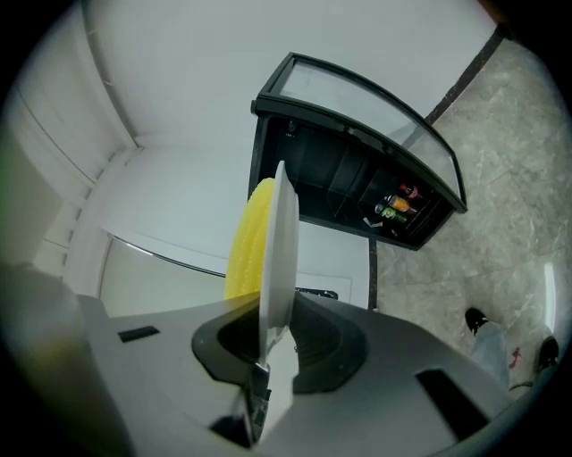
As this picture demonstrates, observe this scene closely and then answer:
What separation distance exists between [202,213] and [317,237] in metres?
0.872

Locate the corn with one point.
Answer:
(243, 242)

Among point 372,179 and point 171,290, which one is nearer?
point 372,179

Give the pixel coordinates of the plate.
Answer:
[279, 242]

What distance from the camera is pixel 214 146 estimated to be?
3.440 ft

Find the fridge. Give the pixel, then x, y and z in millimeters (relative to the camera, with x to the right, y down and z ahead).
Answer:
[344,174], at (320, -294, 680)

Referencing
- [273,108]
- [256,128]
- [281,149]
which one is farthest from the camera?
[281,149]

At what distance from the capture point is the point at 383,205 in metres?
0.661

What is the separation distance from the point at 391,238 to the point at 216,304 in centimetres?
81.5

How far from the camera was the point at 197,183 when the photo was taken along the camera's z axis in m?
0.964

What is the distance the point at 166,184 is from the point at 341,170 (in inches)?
54.04

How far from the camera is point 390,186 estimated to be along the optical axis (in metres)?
0.716

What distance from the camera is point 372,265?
997mm

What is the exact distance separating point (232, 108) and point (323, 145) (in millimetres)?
774

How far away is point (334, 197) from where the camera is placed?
721mm

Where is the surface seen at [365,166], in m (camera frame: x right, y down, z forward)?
(0.432, -0.337, 0.641)

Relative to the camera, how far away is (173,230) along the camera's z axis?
824 mm

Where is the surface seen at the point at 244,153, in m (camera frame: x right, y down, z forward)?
(-0.373, -0.663, 1.093)

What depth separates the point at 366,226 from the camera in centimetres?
61.8

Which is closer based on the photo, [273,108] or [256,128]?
[273,108]
